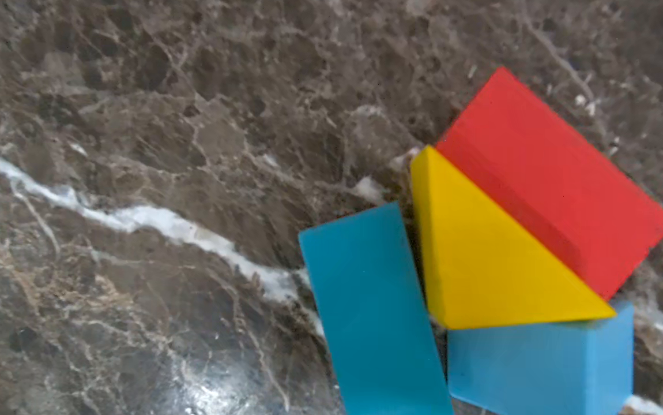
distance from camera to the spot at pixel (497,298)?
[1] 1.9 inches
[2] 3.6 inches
2
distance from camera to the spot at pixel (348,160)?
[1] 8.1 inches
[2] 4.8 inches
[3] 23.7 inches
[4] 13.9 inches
2
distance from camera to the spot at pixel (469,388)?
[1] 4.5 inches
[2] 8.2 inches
1
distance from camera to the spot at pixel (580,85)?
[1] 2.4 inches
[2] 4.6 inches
2
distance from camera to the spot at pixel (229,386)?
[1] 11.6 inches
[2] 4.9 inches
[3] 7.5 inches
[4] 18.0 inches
2
